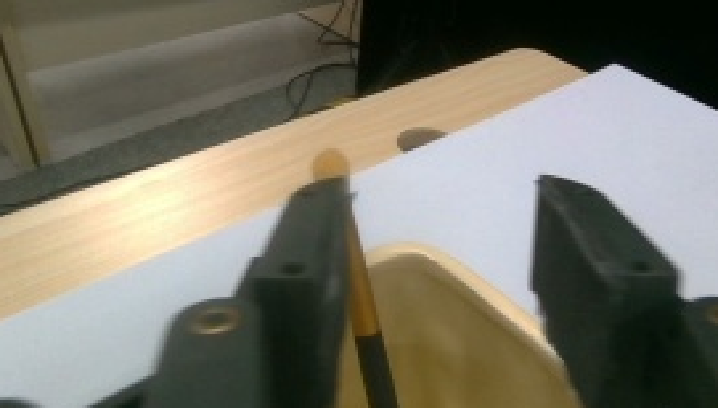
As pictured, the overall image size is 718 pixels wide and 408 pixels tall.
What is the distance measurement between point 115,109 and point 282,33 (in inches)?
24.69

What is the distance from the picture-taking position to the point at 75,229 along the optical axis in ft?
1.102

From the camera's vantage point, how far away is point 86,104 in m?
1.496

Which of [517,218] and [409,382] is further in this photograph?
[517,218]

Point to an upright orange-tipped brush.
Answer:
(372,356)

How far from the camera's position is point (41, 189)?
1.347 meters

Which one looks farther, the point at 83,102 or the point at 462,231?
the point at 83,102

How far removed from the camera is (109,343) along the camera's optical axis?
0.841ft

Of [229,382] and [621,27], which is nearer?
[229,382]

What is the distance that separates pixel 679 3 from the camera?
975 millimetres

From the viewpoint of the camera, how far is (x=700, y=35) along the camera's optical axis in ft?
3.184

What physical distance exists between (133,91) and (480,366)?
1580 millimetres

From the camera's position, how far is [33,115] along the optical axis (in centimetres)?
129.9

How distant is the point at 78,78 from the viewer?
4.936 ft

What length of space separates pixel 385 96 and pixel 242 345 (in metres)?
0.452

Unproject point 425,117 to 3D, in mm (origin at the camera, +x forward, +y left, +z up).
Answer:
(478, -56, 72)

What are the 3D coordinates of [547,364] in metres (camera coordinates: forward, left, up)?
(0.131, -0.044, -0.037)

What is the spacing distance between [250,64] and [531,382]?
1.765 m
